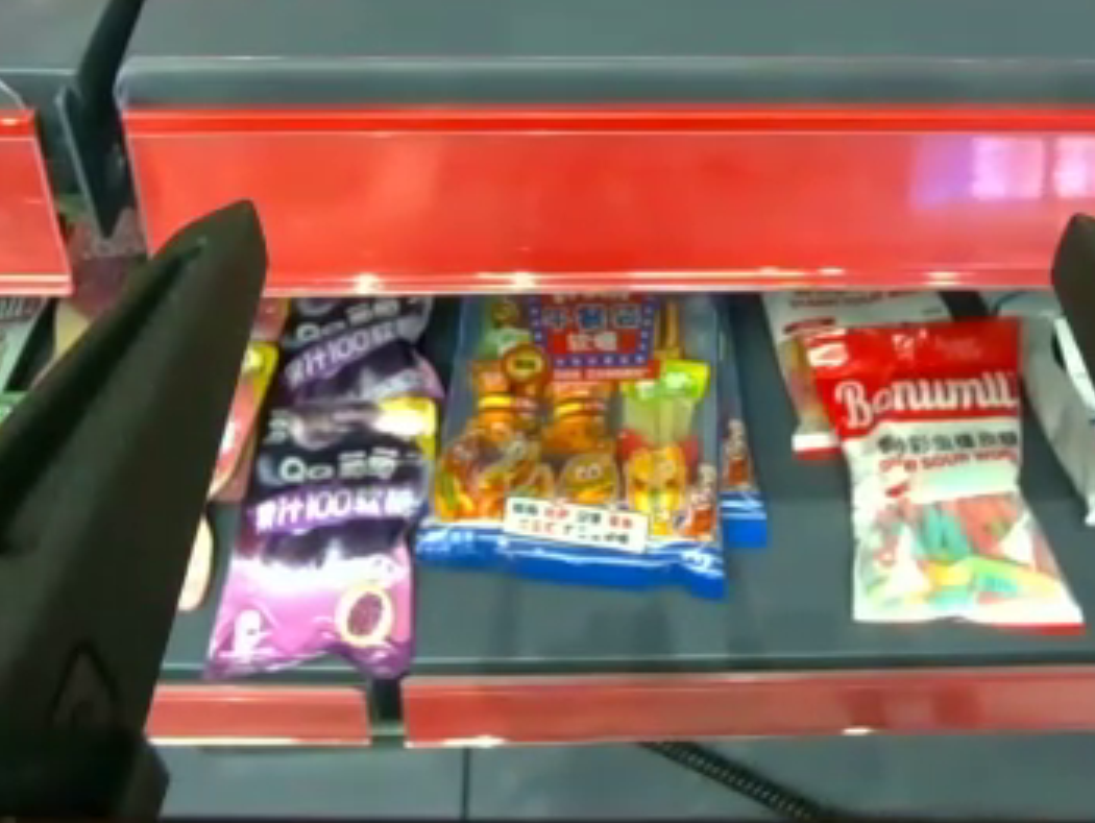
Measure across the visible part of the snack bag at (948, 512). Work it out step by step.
Real span: about 16.7 cm
Edges: (915, 326), (968, 619)
Apparent span = sqrt((968 - 915)^2 + (619 - 326)^2) = 298 px
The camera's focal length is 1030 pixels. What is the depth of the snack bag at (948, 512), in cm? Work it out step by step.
Distance = focal length * real span / apparent span = 1030 * 16.7 / 298 = 57.7 cm
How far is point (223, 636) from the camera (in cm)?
51.6
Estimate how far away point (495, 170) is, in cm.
20.6
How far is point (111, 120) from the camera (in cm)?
21.0
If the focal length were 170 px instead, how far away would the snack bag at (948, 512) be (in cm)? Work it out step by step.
Distance = focal length * real span / apparent span = 170 * 16.7 / 298 = 9.5 cm
